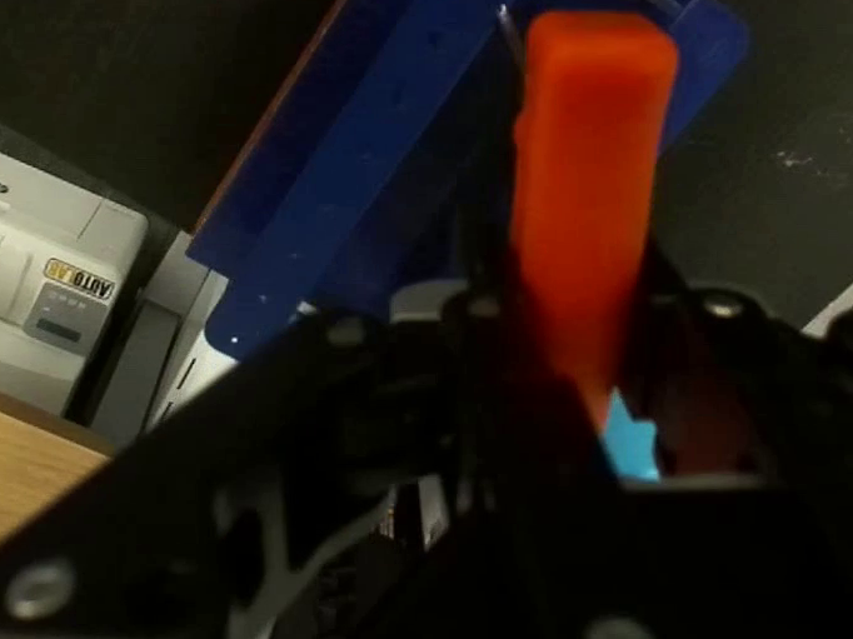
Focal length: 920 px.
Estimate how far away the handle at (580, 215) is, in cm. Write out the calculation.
True size ≈ 2.1 cm
Edges: (513, 206), (650, 225)
Size in pixels = √((650 - 513)² + (225 - 206)²) = 138 px
Distance = focal length × true size / size in pixels = 920 × 2.1 / 138 = 14.0 cm
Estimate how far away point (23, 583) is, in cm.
7.8
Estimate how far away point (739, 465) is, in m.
0.104
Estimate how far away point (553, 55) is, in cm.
12.9
